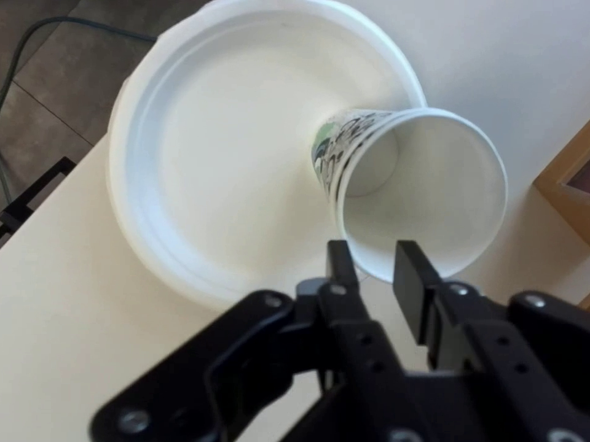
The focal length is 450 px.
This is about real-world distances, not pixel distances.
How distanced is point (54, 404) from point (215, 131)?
0.26 m

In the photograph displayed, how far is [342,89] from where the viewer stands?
31.3 centimetres

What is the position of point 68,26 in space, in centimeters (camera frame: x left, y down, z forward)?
(50.5, -43.5, 100.1)

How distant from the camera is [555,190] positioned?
1.163ft

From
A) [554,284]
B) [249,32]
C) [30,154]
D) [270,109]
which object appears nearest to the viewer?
[249,32]

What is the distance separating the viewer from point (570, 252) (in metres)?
0.41

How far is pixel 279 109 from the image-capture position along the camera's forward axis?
1.018ft

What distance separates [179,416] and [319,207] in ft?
0.88

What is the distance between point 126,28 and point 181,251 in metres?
0.90

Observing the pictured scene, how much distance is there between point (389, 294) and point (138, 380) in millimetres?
315

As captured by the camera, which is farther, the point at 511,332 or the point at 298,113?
the point at 298,113

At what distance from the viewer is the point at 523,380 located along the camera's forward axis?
0.08m

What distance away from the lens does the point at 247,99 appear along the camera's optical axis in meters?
0.30

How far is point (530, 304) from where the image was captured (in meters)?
0.12

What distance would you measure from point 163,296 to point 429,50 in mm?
267

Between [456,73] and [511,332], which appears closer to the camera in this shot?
[511,332]

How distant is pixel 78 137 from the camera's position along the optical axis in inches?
42.82

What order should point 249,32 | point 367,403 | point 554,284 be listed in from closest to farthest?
1. point 367,403
2. point 249,32
3. point 554,284

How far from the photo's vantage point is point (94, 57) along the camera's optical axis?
103.3 centimetres

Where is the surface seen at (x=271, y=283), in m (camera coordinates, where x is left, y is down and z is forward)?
(0.018, 0.049, 0.353)

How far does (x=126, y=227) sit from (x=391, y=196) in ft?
0.59

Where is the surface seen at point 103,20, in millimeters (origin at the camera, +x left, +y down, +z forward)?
(431, -452, 1010)

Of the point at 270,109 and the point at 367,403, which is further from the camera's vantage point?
the point at 270,109
